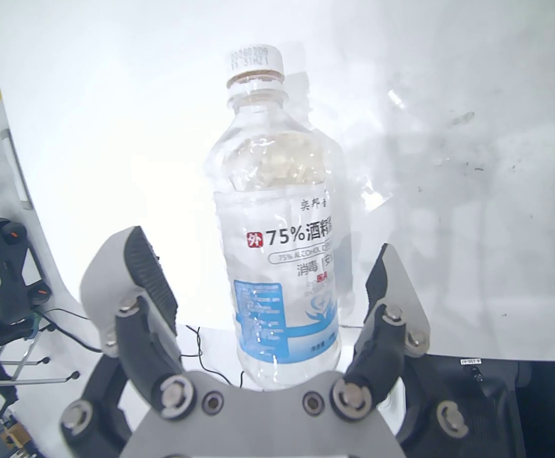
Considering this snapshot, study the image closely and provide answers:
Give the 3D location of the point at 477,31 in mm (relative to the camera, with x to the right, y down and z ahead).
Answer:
(98, -97, 110)

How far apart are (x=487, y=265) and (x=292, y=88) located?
0.511 feet

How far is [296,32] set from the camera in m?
0.136

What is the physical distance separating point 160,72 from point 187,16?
4.2 centimetres

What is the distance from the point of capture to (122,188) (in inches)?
8.40

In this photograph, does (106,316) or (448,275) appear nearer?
(106,316)

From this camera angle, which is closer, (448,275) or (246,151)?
(246,151)

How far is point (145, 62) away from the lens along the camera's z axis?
17.1 cm

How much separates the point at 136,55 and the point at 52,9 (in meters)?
0.121

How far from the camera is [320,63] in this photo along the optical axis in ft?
0.449

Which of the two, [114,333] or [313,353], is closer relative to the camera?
[114,333]

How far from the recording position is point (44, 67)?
20.6 cm

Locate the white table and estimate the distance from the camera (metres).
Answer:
[106, 96], 0.191 metres

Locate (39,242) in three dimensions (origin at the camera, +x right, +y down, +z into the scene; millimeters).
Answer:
(-1529, 86, 1376)

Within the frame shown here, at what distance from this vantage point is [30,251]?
55.35 inches

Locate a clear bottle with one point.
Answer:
(279, 230)

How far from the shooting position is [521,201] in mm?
123

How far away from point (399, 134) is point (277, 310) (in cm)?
11.7

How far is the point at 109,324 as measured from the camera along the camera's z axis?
0.078 meters
